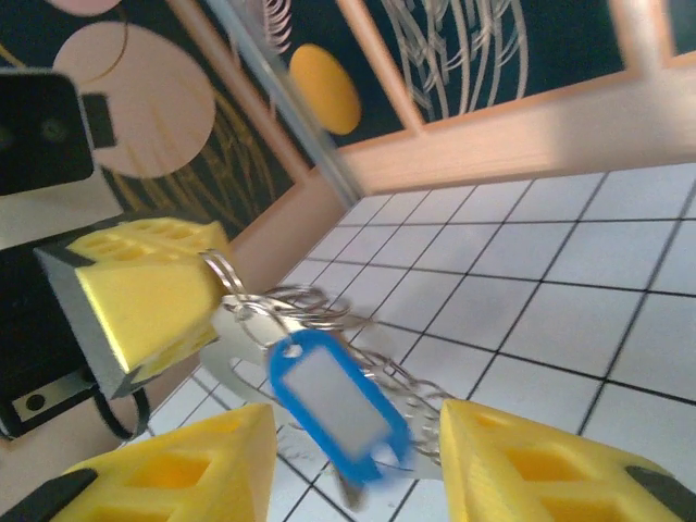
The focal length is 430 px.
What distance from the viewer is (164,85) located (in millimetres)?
752

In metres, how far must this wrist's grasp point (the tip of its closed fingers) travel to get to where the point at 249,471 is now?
0.027

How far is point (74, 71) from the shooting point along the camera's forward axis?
26.49 inches

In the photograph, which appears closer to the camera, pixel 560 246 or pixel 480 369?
pixel 480 369

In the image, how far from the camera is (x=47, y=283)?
0.159 m

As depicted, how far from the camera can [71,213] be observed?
6.95 inches

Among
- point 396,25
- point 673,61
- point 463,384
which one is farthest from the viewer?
point 396,25

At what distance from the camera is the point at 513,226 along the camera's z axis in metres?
0.560

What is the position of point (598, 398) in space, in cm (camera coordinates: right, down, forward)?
(19.7, 10.4, 33.3)

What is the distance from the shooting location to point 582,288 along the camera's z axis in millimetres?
421

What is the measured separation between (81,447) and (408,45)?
0.819 meters

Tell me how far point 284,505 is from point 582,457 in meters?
0.419

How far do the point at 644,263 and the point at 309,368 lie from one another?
0.409 metres

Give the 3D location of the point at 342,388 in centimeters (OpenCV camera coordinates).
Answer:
(-0.2, 3.3, 11.6)

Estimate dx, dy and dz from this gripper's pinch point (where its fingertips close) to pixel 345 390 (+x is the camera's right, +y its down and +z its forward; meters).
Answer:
(-0.003, -0.001, 0.023)

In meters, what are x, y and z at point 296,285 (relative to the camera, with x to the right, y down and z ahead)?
(-0.094, 0.036, 0.787)

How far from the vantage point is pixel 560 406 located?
1.128ft

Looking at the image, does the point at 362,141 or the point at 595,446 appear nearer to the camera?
the point at 595,446

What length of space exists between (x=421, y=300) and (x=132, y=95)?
59.3cm

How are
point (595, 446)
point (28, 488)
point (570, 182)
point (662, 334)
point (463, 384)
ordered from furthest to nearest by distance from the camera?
1. point (28, 488)
2. point (570, 182)
3. point (463, 384)
4. point (662, 334)
5. point (595, 446)

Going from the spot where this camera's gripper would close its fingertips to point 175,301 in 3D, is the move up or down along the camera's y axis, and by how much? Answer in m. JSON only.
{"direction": "up", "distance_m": 0.024}

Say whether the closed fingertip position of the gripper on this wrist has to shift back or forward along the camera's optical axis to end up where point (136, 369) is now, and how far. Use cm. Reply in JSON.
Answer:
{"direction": "forward", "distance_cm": 3.8}

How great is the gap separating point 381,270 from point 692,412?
42.7 cm

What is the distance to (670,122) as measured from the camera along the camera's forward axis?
18.82 inches

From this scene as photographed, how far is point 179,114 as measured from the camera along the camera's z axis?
769 mm

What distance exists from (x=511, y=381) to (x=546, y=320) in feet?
0.246

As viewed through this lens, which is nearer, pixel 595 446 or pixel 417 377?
pixel 595 446
